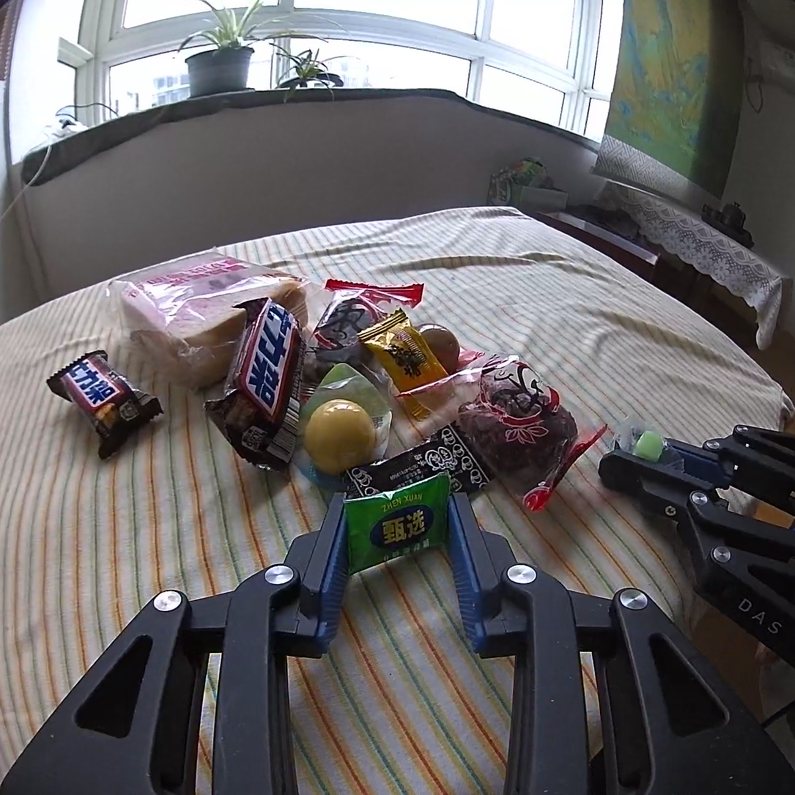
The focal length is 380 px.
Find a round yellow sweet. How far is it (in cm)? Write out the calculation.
Location: (340, 437)
Edges: (305, 449), (372, 422)
Span in the image = √((372 − 305)² + (449 − 422)²) = 72 px
True span ≈ 2.6 cm
Depth = focal length × true span / span in the image = 380 × 2.6 / 72 = 13.7 cm
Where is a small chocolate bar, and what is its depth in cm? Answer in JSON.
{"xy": [117, 410], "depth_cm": 12.9}
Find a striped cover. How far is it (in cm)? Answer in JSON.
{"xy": [167, 498], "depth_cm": 11.9}
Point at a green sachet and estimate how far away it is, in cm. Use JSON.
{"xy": [388, 525], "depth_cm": 10.6}
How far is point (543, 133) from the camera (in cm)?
77.0
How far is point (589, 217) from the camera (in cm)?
88.7
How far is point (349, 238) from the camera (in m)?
0.32
